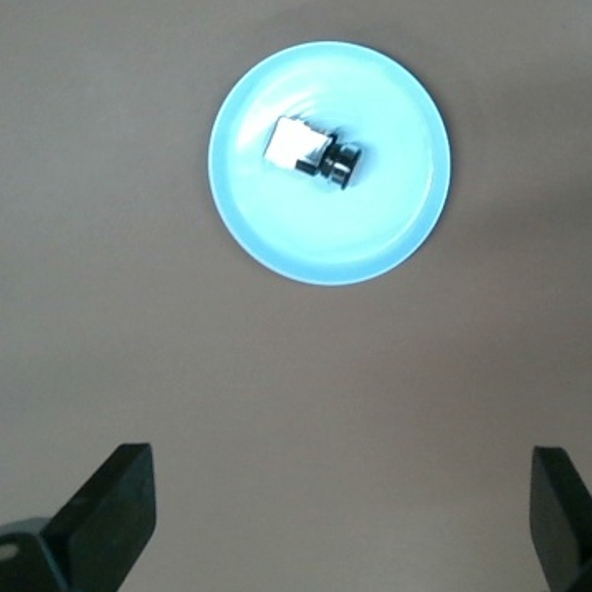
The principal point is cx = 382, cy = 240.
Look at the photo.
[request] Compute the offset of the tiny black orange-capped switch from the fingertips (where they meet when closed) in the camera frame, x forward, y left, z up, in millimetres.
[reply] [326, 38, 128]
